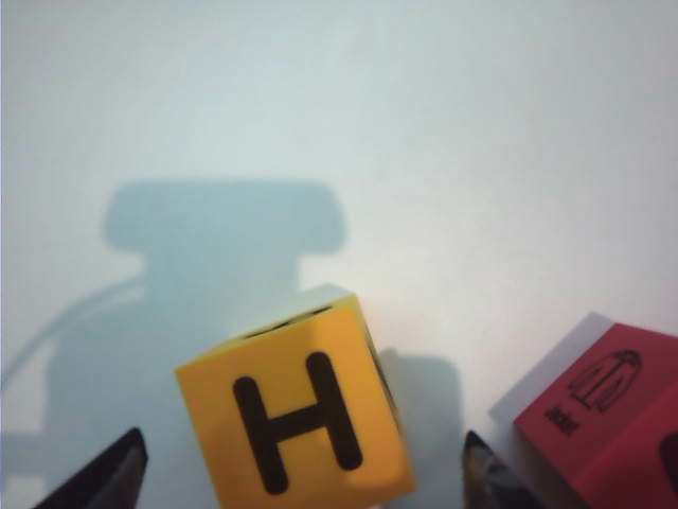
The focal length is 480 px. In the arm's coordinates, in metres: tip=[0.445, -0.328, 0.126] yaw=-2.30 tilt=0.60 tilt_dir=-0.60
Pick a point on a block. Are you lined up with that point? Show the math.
Block: at (604, 423)
Spot straight below the gripper: (321, 414)
Offset right in the picture ≈ 0.075 m
Offset up in the picture ≈ -0.003 m
Picture right, in the arm's axes = (cos(yaw), sin(yaw)) = (cos(-2.30), sin(-2.30)) = (-0.666, -0.746)
Picture up, in the arm's axes = (-sin(yaw), cos(yaw)) = (0.746, -0.666)
Move = offset right * picture right + offset up * picture up = 0.075 * (-0.666, -0.746) + (-0.003) * (0.746, -0.666) = (-0.052, -0.054) m
New position = tip + move = (0.445, -0.328) + (-0.052, -0.054) = (0.393, -0.382) m
Length of the move = sqrt((-0.052)^2 + (-0.054)^2) = 0.075 m
Lined up (within 0.02 m)? 0.075 >= 0.02, so no
